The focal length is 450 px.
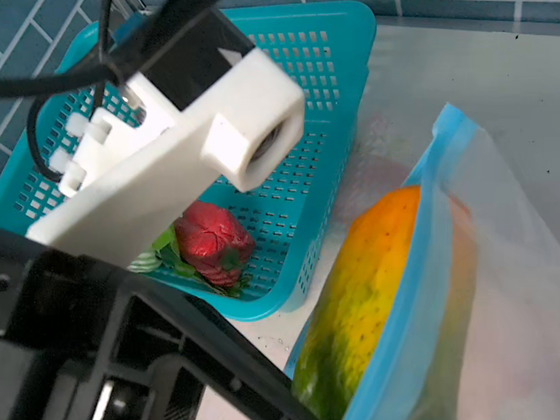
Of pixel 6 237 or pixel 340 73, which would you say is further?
pixel 340 73

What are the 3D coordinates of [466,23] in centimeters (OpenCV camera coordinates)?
(19.2, -17.4, 49.3)

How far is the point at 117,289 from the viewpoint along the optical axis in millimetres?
129

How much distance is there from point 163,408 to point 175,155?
0.077 m

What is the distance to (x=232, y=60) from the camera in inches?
6.51

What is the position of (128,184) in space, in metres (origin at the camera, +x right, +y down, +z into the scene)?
(-0.050, -0.007, 0.157)

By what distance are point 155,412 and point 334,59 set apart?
36.0 cm

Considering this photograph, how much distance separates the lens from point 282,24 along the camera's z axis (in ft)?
1.402

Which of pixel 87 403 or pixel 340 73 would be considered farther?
pixel 340 73

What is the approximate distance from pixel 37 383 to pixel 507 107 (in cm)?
42.9

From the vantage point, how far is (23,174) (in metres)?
0.493

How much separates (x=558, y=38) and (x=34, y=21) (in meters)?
0.634

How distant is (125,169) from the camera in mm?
157

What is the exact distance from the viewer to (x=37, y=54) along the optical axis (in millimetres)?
675

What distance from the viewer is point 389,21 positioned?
1.789 feet

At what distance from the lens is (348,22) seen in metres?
0.394
